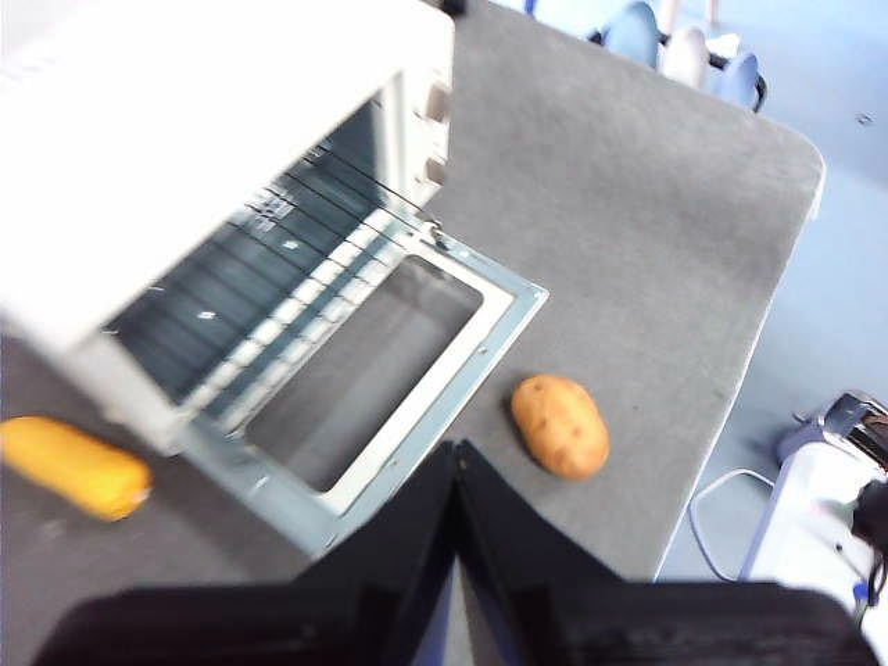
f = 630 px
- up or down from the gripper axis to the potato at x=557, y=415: Down.
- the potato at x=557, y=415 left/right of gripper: Right.
